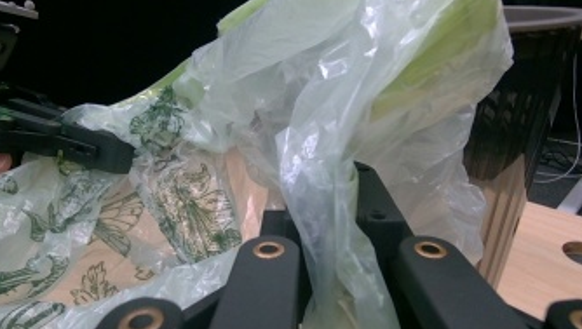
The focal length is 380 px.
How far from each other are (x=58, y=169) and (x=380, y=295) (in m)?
0.225

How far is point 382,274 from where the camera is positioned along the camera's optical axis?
0.079 meters

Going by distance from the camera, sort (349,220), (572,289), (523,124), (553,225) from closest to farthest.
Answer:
(349,220) → (523,124) → (572,289) → (553,225)

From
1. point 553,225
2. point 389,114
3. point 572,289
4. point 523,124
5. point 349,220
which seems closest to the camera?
point 349,220

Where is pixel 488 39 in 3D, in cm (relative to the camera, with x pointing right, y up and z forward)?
(4.9, 3.1, 9.3)

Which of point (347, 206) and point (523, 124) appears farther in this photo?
point (523, 124)

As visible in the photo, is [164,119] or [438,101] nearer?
[438,101]

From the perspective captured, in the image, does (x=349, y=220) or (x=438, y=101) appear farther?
(x=438, y=101)

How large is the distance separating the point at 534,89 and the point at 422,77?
0.138 meters

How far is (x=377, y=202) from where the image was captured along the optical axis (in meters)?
0.086

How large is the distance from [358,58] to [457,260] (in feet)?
0.167

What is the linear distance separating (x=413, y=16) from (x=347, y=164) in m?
0.039

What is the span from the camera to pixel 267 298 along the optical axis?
0.195 feet

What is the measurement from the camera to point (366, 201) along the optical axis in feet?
0.283

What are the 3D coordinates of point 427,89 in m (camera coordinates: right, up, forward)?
(0.036, 0.020, 0.100)

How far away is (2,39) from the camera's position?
22.6cm

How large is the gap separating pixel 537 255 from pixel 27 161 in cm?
47.9

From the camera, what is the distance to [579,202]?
158.6cm

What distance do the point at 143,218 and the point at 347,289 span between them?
0.542 ft

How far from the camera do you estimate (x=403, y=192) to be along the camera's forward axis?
0.433 feet

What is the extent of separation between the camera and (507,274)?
0.386 meters

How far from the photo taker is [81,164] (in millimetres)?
230

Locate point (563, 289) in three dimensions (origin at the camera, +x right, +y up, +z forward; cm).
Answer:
(26.4, -12.2, 36.2)
